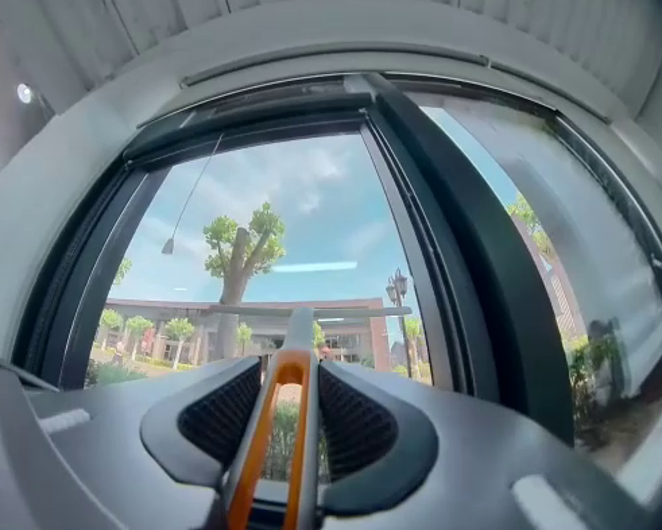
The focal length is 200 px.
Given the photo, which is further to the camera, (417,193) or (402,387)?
(417,193)

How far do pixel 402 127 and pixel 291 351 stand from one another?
0.46 meters

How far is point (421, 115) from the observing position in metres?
0.38

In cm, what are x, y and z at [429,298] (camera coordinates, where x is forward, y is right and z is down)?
(27.0, 13.4, 4.6)

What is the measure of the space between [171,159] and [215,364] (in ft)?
2.33

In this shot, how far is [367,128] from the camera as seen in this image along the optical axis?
1.532ft

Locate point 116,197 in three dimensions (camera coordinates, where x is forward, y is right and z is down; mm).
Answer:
(405, -658, -212)

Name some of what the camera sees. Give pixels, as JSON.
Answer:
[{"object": "orange-edged handle", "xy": [279, 433]}]

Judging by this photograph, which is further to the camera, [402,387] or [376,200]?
[376,200]

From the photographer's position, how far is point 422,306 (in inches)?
11.46

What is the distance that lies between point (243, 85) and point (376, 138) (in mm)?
477

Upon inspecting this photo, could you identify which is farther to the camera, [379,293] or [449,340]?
[379,293]

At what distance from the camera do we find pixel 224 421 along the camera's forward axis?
6.3 centimetres

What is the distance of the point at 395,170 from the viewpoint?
35.6 cm

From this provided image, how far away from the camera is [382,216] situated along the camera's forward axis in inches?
15.47

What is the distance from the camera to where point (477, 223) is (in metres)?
0.24

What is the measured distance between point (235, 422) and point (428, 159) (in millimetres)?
397

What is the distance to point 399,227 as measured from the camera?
14.28 inches
